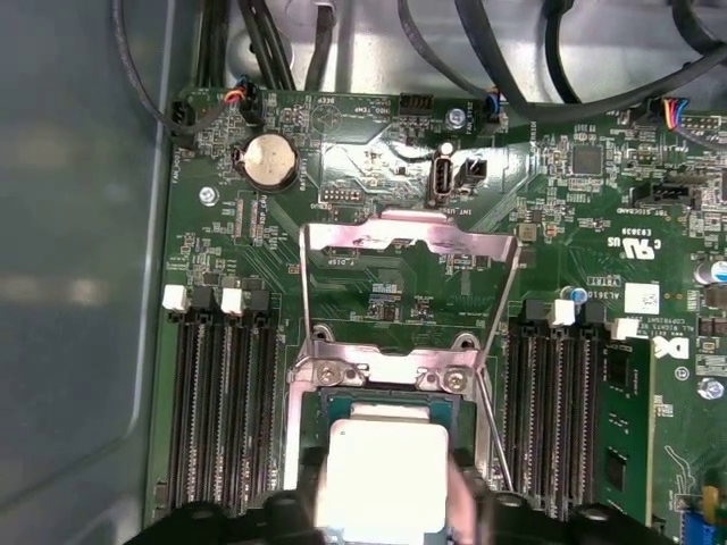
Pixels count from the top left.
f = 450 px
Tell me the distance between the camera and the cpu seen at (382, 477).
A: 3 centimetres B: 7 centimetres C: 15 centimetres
C
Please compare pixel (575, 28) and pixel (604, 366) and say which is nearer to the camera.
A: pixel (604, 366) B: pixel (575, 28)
A
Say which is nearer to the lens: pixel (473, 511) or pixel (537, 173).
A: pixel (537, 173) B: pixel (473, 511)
B
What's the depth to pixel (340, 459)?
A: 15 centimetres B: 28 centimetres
A
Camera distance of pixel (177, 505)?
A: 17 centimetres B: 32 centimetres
A
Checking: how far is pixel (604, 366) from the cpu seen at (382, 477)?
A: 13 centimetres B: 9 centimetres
B
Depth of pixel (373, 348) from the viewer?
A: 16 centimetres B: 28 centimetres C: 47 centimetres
A
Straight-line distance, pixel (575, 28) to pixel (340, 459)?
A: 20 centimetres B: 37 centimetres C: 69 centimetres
A
